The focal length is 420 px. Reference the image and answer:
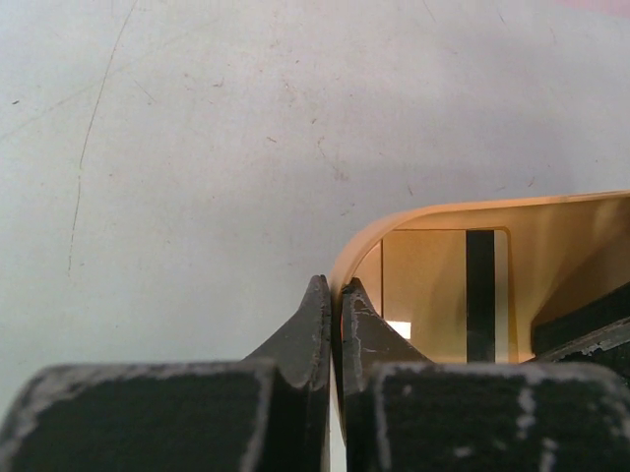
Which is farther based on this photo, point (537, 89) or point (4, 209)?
point (537, 89)

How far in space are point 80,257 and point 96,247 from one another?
10mm

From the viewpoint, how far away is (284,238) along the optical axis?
0.273 metres

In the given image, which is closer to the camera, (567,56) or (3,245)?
(3,245)

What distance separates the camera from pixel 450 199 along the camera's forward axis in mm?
303

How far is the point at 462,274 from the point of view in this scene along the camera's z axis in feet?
0.544

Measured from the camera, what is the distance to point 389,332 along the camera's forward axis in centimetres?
9.3

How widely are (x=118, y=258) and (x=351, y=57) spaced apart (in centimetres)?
24.3

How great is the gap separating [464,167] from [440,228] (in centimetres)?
17.7

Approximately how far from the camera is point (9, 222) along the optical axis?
25.6 cm

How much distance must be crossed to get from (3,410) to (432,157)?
29.9 cm

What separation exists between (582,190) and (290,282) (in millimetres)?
246

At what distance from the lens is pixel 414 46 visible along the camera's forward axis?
1.232 feet

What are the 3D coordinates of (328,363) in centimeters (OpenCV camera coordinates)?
(0.3, 2.3, 7.7)

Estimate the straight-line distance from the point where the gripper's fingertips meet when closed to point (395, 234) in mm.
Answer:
30

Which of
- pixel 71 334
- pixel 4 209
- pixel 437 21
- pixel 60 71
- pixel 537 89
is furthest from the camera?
pixel 437 21

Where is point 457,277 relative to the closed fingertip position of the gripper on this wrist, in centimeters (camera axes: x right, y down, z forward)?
(4.8, -0.1, 1.7)

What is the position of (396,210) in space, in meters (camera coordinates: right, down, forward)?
(0.057, -0.017, 0.292)

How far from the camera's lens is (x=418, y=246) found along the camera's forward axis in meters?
0.161

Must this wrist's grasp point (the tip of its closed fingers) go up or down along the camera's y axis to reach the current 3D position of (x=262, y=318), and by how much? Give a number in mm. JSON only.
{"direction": "down", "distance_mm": 29}

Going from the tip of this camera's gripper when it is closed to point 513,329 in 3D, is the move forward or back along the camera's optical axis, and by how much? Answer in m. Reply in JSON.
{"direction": "forward", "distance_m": 0.023}

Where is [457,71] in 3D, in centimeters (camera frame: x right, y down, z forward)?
(12.7, -14.7, 36.8)

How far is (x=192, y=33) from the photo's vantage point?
34.6 centimetres

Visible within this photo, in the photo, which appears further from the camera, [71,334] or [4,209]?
[4,209]

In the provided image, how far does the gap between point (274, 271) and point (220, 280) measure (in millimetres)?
32

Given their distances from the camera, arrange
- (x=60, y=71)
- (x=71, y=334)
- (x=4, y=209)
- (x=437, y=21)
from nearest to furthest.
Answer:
(x=71, y=334), (x=4, y=209), (x=60, y=71), (x=437, y=21)

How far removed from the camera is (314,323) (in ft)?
0.332
